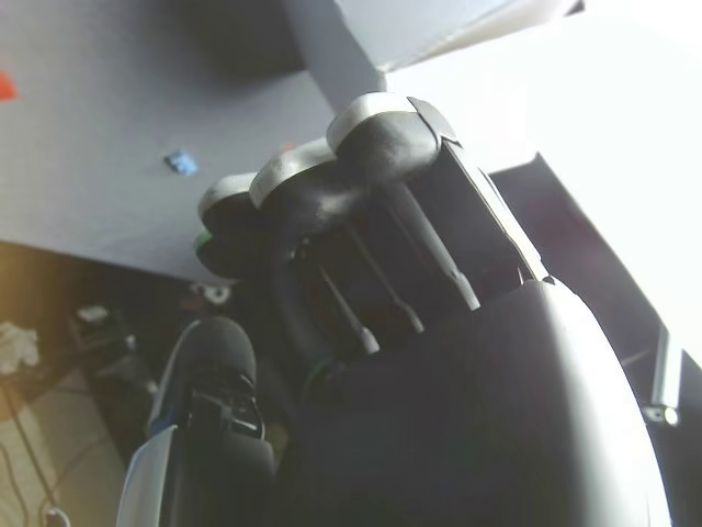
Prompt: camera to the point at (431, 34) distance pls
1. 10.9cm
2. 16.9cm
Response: 2. 16.9cm

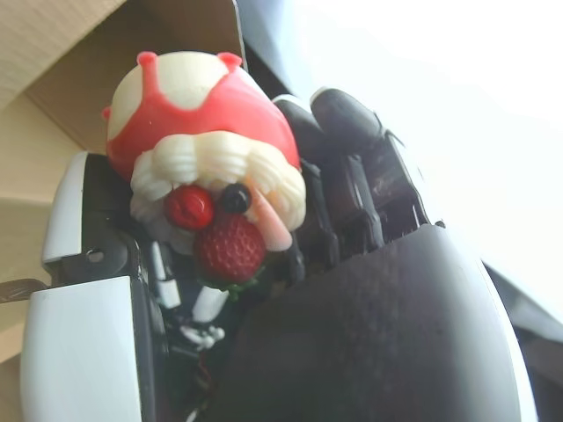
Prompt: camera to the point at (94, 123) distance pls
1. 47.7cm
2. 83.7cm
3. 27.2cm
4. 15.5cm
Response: 3. 27.2cm

